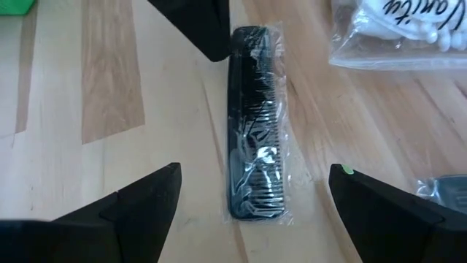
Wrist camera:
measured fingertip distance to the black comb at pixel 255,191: 2.1 centimetres.
